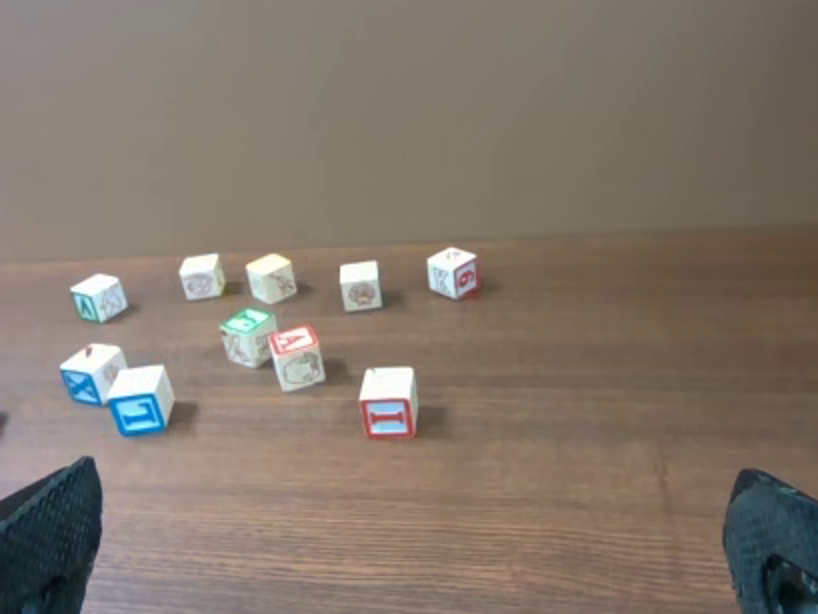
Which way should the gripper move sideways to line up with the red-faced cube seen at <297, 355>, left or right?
Left
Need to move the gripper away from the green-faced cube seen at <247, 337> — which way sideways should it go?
Right
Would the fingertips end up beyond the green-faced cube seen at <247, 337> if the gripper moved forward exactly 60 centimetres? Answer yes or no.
Yes
